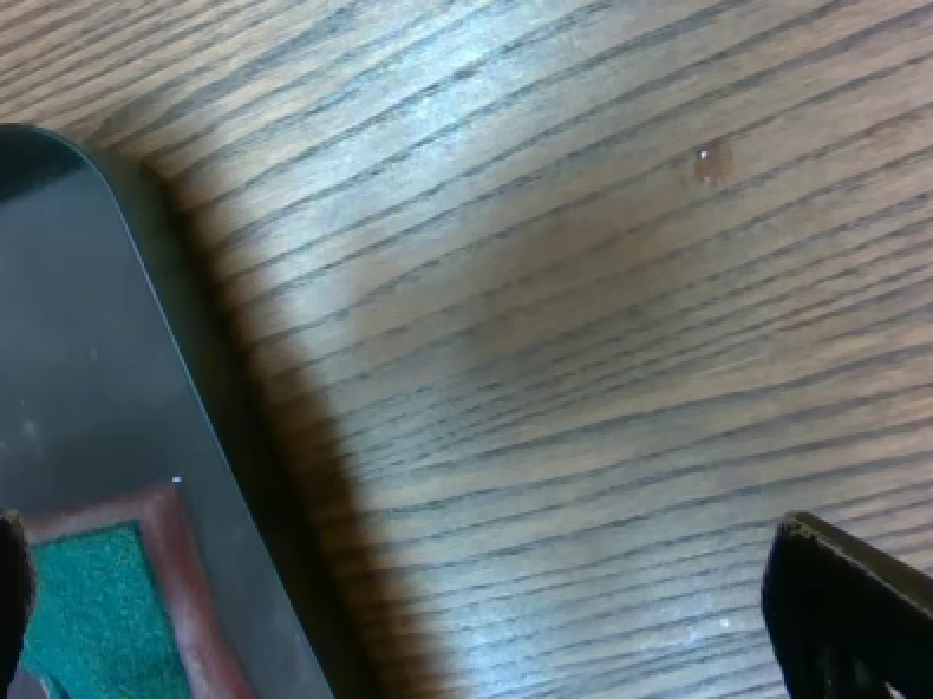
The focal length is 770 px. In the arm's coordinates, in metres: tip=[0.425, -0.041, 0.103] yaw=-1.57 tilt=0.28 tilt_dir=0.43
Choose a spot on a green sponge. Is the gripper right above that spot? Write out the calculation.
Green sponge: at (100, 638)
Going straight down, the gripper lands at: (446, 333)
Gap right in the image ≈ -0.092 m
Gap up in the image ≈ -0.085 m
Image right, in the arm's axes = (cos(yaw), sin(yaw)) = (cos(-1.57), sin(-1.57)) = (0.001, -1.000)
Image up, in the arm's axes = (-sin(yaw), cos(yaw)) = (1.000, 0.001)
Move = gap right × image right + gap up × image up = -0.092 × (0.001, -1.000) + (-0.085) × (1.000, 0.001) = (-0.085, 0.092) m
New position = tip + move = (0.425, -0.041) + (-0.085, 0.092) = (0.340, 0.051) m
Length of the move = √((-0.085)² + 0.092²) = 0.125 m
Lined up (within 0.02 m)? 0.125 ≥ 0.02, so no
